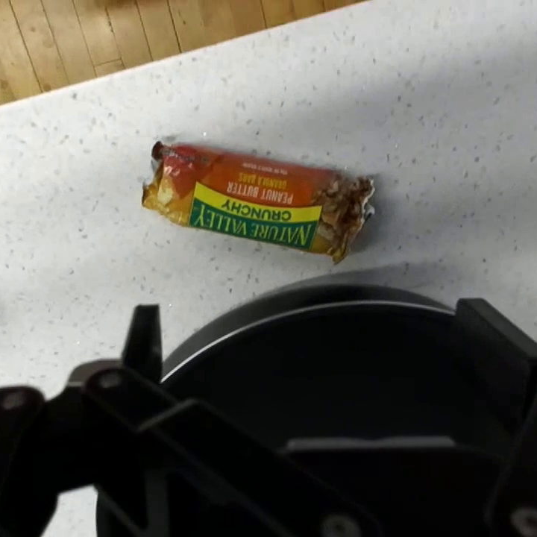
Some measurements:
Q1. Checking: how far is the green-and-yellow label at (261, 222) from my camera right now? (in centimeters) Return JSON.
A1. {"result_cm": 28.1}

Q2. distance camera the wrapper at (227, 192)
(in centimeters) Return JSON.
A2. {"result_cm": 27.6}

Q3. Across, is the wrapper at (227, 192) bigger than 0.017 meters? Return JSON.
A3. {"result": true}

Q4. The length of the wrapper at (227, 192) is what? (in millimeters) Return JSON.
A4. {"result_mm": 112}

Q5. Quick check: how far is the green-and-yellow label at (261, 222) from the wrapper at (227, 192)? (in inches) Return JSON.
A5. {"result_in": 0.9}

